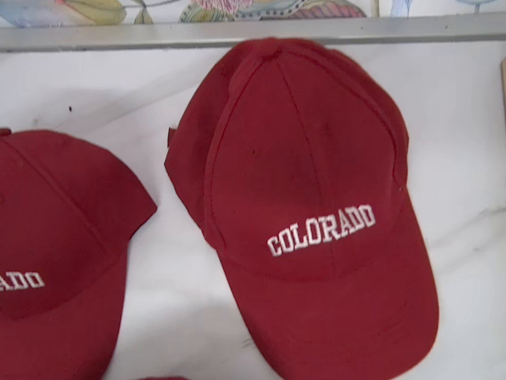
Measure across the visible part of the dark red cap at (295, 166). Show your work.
Actual span ~ 25.4 cm
Edge pixels: (234, 48), (402, 372)
Span in the image = sqrt((402 - 234)**2 + (372 - 48)**2) = 365 px
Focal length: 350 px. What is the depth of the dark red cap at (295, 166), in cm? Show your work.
Depth = focal length * actual span / span in the image = 350 * 25.4 / 365 = 24.4 cm
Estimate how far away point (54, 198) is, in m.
0.244
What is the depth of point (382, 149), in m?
0.248
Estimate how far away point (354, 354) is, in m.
0.251
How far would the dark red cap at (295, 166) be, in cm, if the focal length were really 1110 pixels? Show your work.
Depth = focal length * actual span / span in the image = 1110 * 25.4 / 365 = 77.2 cm
